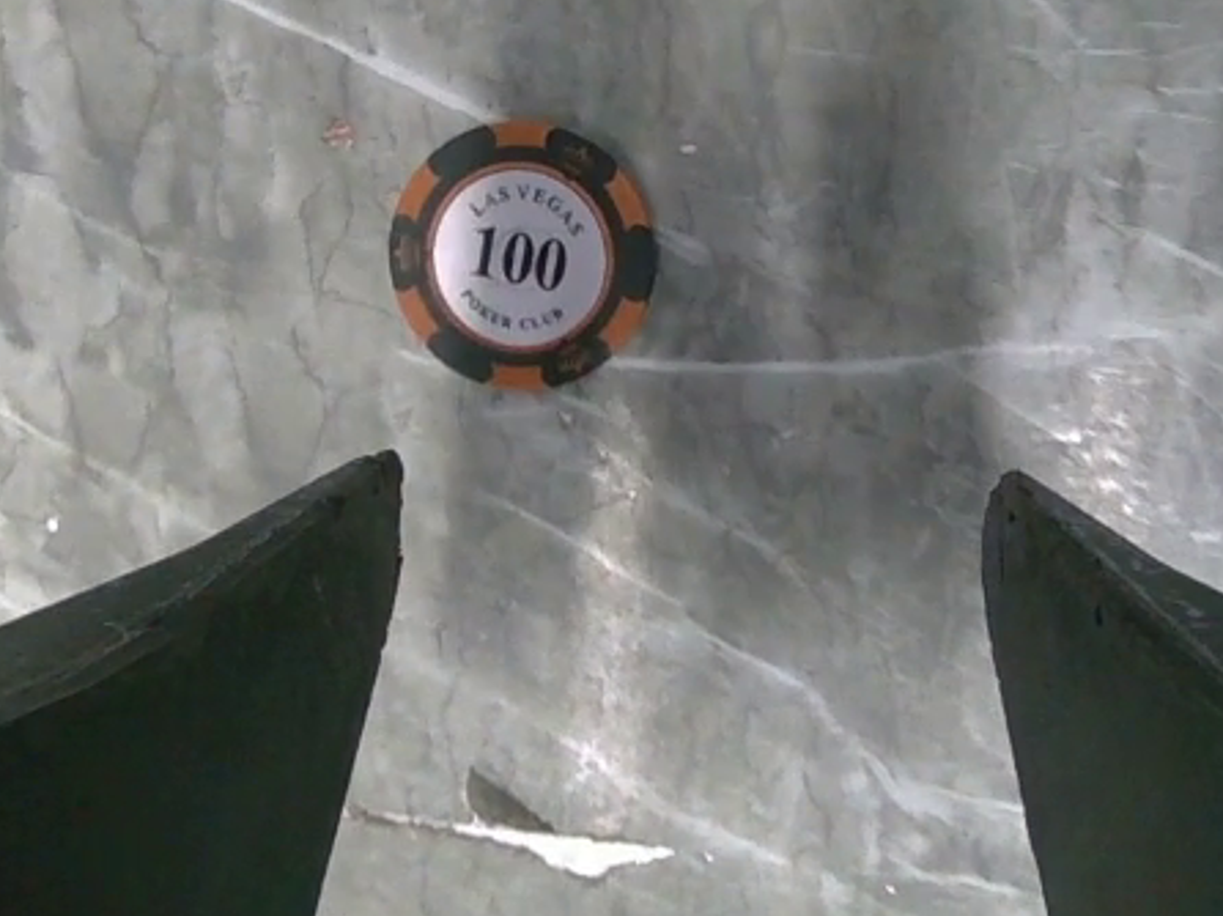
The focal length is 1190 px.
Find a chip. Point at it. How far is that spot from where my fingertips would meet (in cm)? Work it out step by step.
Where the fingertips would meet: at (688, 492), depth ~ 14.9 cm
Chip: at (519, 248), depth ~ 17.6 cm
Forward = object depth - fingertip depth = 17.6 - 14.9 = 2.7 cm
Right of the fingertips ~ -2.6 cm
Down from the fingertips ~ -3.3 cm
Straight-line distance = sqrt(forward**2 + right**2 + down**2) = sqrt(2.7**2 + (-2.6)**2 + (-3.3)**2) = 5.0 cm
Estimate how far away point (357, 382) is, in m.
0.183
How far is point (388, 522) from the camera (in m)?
0.144
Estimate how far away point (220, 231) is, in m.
0.182
